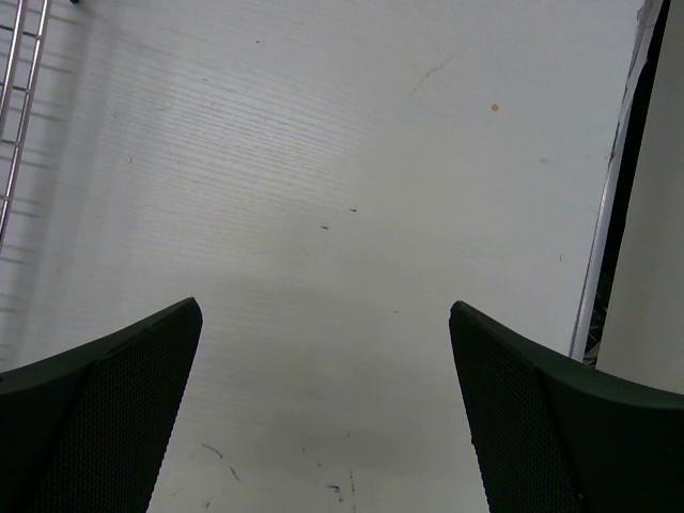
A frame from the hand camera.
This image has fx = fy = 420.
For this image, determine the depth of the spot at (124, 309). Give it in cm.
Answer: approximately 26.0 centimetres
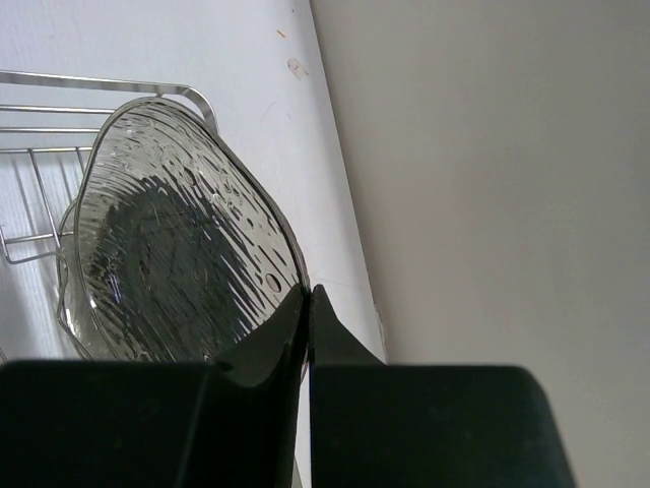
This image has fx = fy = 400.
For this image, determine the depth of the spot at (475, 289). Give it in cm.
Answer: approximately 46.4 centimetres
